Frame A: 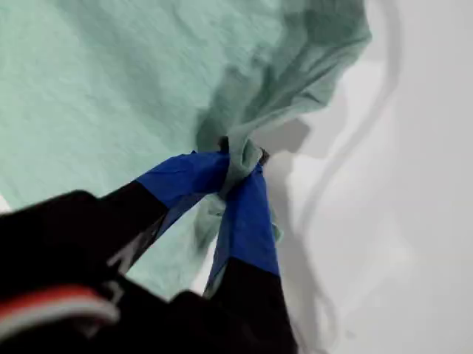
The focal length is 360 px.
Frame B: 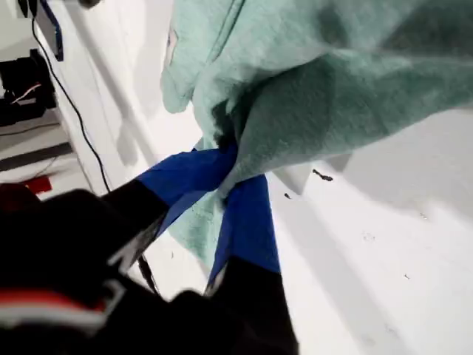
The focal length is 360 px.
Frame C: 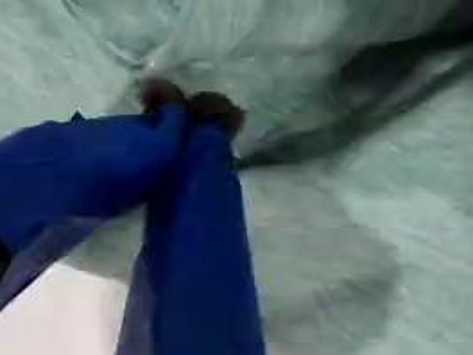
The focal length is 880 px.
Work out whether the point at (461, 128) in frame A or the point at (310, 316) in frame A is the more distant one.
point at (310, 316) in frame A
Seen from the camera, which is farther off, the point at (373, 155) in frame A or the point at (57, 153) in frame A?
point at (57, 153) in frame A
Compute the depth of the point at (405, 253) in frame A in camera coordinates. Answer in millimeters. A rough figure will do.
242
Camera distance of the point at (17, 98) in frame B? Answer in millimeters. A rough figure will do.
621
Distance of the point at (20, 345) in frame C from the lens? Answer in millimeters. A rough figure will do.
259
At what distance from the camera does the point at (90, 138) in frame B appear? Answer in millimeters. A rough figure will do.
573
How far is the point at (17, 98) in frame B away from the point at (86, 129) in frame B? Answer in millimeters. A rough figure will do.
157
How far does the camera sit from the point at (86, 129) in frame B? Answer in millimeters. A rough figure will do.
570
